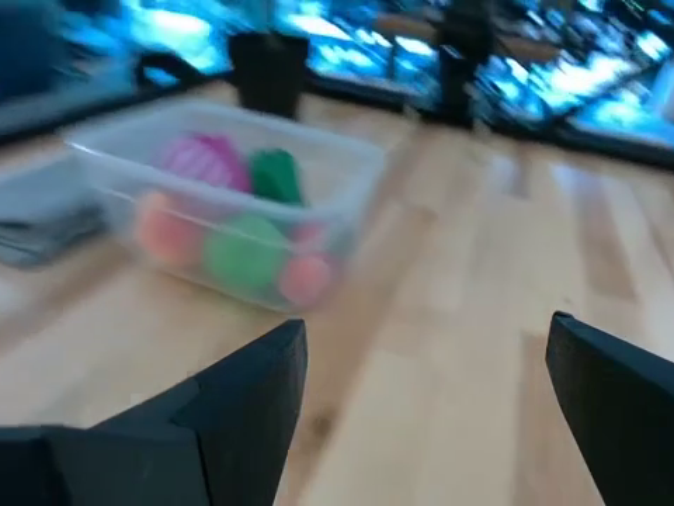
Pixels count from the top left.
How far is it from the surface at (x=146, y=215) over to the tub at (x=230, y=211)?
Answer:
approx 6 centimetres
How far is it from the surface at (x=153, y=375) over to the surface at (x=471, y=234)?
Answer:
approx 28 centimetres
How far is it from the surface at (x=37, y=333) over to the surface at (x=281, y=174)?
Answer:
approx 17 centimetres
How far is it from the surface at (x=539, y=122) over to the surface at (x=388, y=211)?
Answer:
approx 37 centimetres
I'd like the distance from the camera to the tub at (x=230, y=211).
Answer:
It's roughly 25 centimetres from the lens.
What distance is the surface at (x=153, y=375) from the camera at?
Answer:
That's 25 centimetres.
